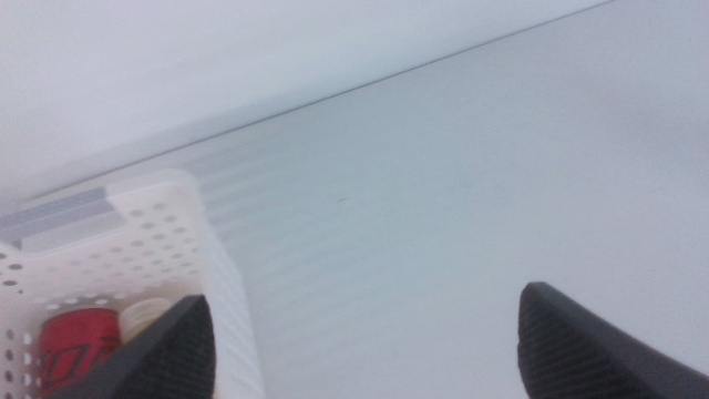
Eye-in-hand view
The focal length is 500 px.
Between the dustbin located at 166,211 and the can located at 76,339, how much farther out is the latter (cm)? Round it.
approx. 5cm
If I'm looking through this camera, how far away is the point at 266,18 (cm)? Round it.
approx. 39cm
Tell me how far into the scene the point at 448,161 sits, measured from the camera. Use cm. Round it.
approx. 47cm
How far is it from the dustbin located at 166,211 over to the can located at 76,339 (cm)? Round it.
approx. 14cm
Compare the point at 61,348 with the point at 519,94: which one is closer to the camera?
the point at 61,348
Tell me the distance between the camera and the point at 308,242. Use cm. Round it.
approx. 44cm
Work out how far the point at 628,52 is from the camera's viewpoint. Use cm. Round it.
approx. 50cm
